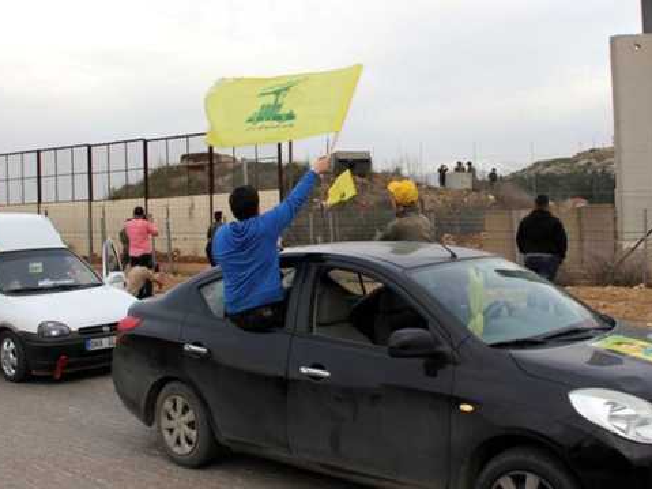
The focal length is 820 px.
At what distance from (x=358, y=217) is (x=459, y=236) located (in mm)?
2627

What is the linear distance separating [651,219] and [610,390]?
20780mm

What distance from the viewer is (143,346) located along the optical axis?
5902 mm

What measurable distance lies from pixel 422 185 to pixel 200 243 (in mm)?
14874

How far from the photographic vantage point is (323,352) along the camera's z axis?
4770mm

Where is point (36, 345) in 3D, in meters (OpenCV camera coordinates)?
(-3.03, 1.05, 8.56)

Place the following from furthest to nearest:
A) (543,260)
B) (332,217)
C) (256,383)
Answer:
1. (332,217)
2. (543,260)
3. (256,383)

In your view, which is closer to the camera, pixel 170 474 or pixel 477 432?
pixel 477 432

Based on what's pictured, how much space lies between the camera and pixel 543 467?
371 cm

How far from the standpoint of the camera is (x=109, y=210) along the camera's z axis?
29.1 metres

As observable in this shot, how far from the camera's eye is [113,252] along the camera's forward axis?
14514 mm

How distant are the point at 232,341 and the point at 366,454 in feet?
4.19

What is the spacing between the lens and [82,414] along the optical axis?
737 cm

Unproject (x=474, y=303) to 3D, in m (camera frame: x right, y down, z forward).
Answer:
(0.82, 0.32, 4.53)

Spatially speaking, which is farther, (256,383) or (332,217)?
(332,217)

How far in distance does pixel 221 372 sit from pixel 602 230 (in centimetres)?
1666

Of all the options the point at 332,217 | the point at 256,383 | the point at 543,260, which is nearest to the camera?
the point at 256,383

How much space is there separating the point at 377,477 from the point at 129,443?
8.74 ft

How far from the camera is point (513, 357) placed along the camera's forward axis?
404cm

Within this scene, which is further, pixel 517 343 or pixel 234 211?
pixel 234 211

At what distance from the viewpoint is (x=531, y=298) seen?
481 centimetres

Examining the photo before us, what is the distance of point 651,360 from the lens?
13.4 ft

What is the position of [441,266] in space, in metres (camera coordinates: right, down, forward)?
(0.69, 0.13, 4.86)
